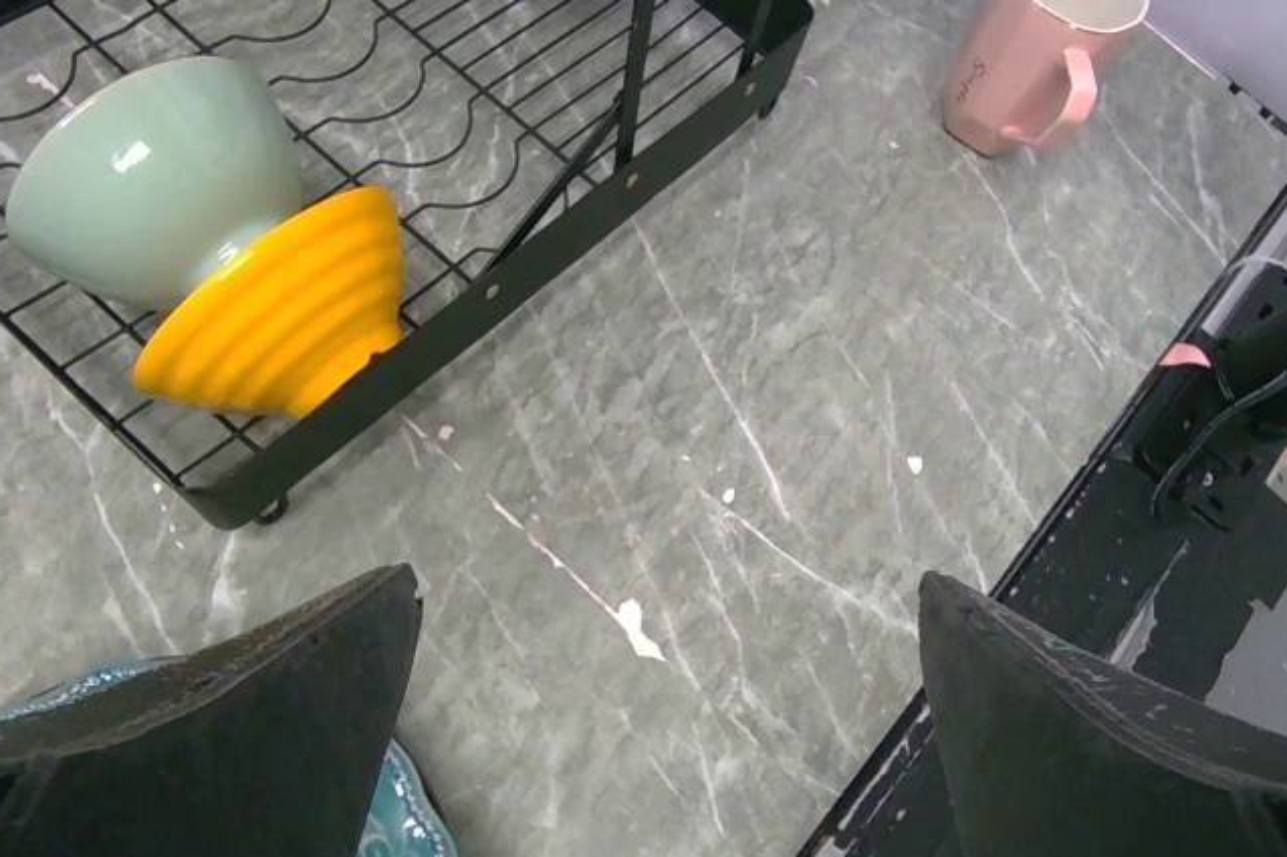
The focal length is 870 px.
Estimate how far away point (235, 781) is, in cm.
9.1
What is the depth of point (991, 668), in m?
0.111
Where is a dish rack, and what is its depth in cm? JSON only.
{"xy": [527, 111], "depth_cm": 49.5}
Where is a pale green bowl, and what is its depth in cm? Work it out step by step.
Location: (158, 180)
Edges: (46, 267), (270, 95)
Apparent size = √((270 - 46)² + (267 - 95)²) = 282 px
Actual size ≈ 11.0 cm
Depth = focal length · actual size / apparent size = 870 · 11.0 / 282 = 33.9 cm
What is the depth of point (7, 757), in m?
0.069
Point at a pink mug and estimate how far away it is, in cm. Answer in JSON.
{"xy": [1037, 45], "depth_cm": 46.9}
